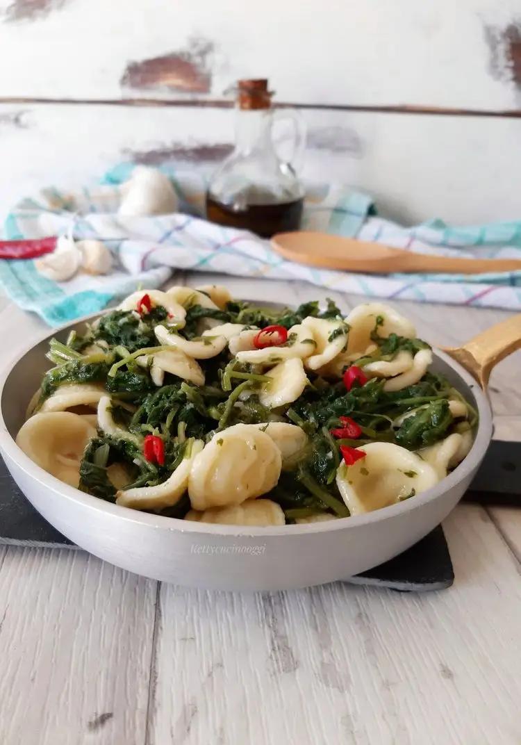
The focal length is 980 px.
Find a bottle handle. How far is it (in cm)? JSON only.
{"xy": [297, 136], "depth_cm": 101.9}
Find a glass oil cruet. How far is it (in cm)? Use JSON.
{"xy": [258, 169], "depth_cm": 99.3}
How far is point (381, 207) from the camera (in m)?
1.113
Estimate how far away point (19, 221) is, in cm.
98.2
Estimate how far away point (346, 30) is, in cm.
101.9
